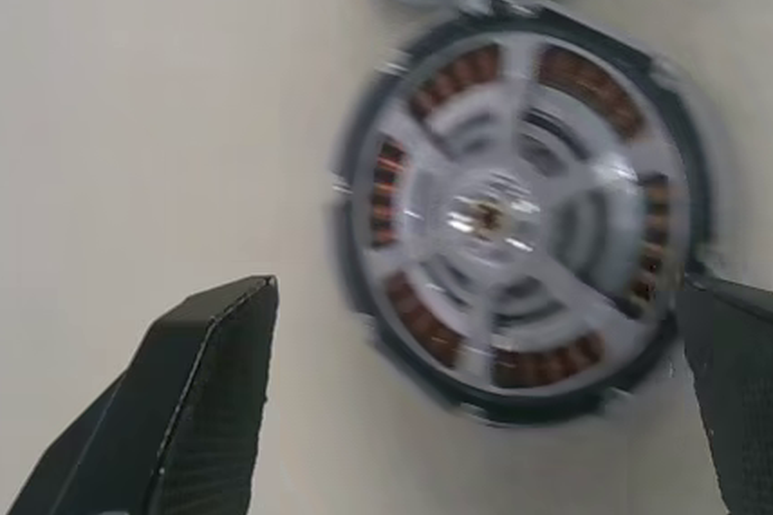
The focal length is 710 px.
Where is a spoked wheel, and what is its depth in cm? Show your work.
Pixel: (522, 214)
Endpoints: (439, 394), (601, 33)
Size in the image = sqrt((601 - 439)^2 + (394 - 33)^2) = 396 px
Actual size ≈ 8.2 cm
Depth = focal length * actual size / size in the image = 710 * 8.2 / 396 = 14.7 cm
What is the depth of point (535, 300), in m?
0.141
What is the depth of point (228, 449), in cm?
7.8
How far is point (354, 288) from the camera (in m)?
0.168
